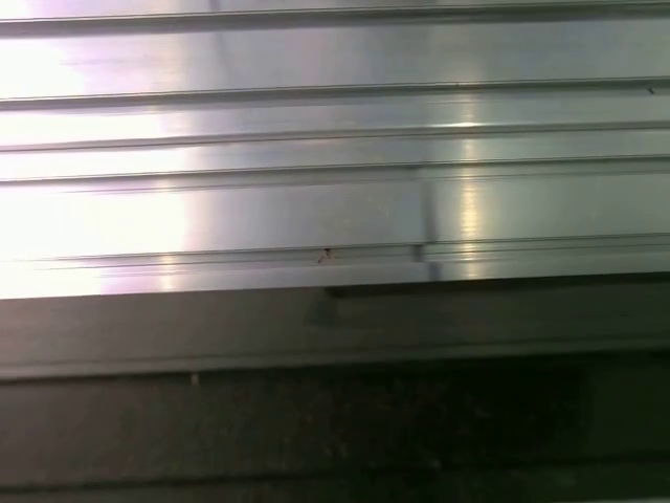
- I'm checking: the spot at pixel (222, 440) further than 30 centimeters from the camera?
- no
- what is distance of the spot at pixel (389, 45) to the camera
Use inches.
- about 8.1 inches
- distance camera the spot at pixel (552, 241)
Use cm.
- about 22.4 centimeters
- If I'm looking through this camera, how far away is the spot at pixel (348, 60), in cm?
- about 20.6 centimeters
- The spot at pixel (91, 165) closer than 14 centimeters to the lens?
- no
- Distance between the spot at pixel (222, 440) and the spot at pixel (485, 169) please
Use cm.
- about 18.5 centimeters
